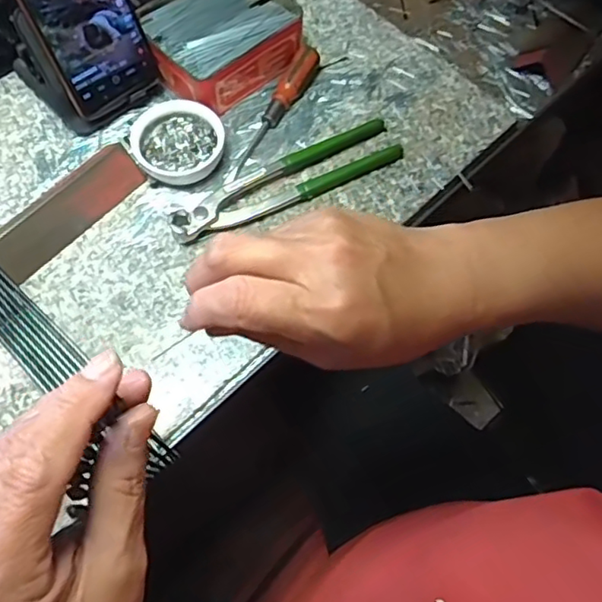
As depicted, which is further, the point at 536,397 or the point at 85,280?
the point at 536,397

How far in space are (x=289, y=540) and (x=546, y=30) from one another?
0.83 metres

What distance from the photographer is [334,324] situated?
0.23 metres

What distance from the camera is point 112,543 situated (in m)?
0.20

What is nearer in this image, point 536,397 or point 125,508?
point 125,508

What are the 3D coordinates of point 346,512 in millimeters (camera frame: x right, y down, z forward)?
(45, 209, 592)

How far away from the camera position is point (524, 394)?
1205mm

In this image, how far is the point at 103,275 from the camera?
460 mm

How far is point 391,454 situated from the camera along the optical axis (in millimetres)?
558

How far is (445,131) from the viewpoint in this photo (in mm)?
529

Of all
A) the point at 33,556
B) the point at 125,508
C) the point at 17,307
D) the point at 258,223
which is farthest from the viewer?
the point at 258,223

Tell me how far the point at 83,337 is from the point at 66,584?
0.27m

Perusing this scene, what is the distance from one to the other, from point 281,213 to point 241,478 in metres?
0.65

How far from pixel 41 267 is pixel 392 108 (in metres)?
0.33

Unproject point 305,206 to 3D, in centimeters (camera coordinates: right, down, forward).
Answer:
(0.3, -7.8, 49.1)

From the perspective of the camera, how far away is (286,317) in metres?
0.23

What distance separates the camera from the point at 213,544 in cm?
97.9

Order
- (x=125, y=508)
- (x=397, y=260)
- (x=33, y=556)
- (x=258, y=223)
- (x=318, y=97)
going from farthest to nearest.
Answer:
1. (x=318, y=97)
2. (x=258, y=223)
3. (x=397, y=260)
4. (x=125, y=508)
5. (x=33, y=556)

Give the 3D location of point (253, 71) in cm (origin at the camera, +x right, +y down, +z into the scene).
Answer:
(-4.1, -20.0, 51.6)

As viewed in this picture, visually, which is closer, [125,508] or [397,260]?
[125,508]

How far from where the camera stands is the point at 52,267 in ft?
1.51

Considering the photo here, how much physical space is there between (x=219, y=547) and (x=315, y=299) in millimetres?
859
